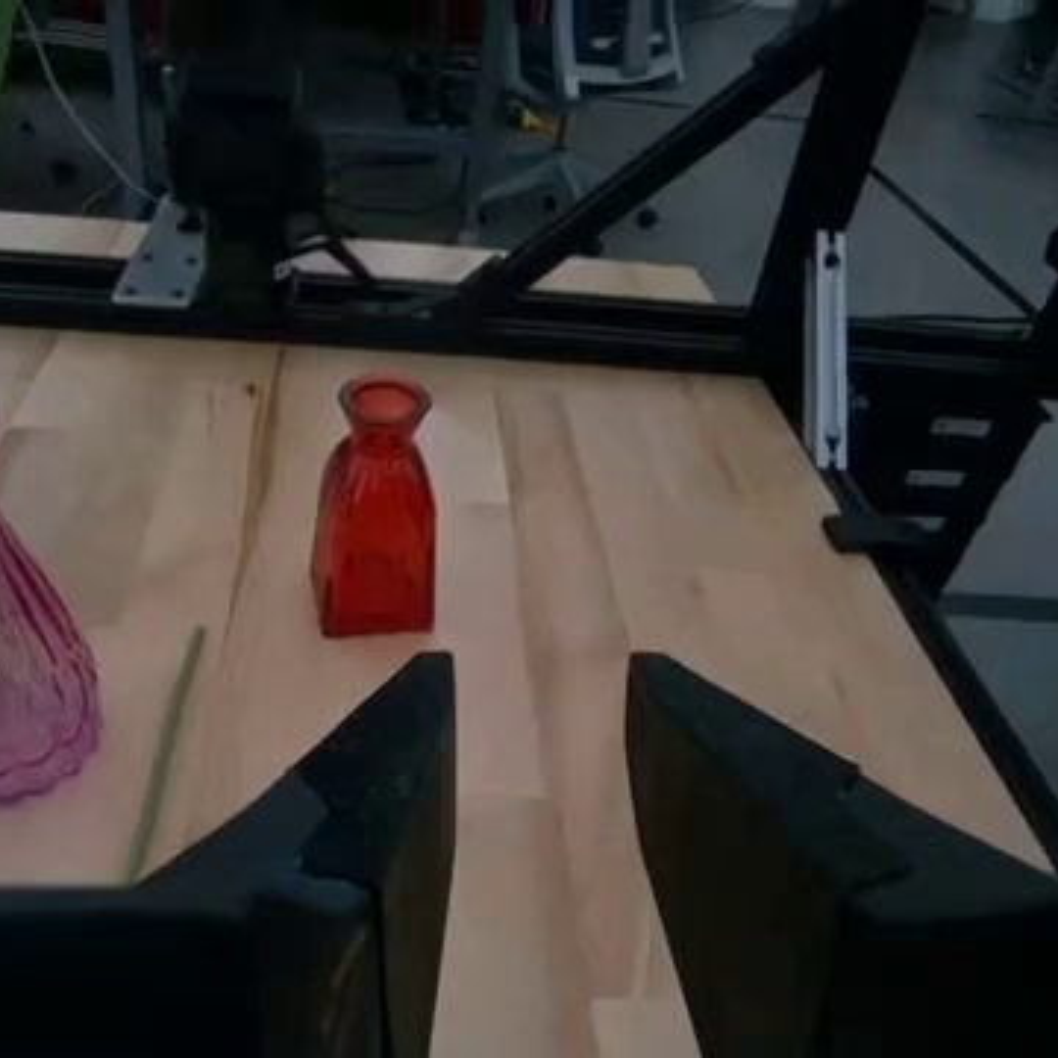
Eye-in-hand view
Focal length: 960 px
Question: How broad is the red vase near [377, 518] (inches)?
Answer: 1.9 inches.

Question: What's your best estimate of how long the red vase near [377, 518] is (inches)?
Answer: 4.6 inches.

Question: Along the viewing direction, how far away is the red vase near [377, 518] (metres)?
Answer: 0.402 metres.

